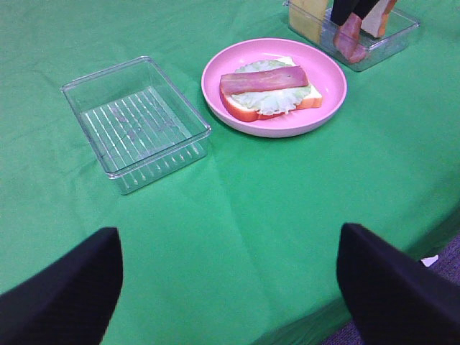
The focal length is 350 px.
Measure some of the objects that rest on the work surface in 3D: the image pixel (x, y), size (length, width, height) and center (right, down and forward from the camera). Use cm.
- clear plastic container: [140, 129], [19.1, 13.4, 5.0], [-12.5, -7.1, 47.5] cm

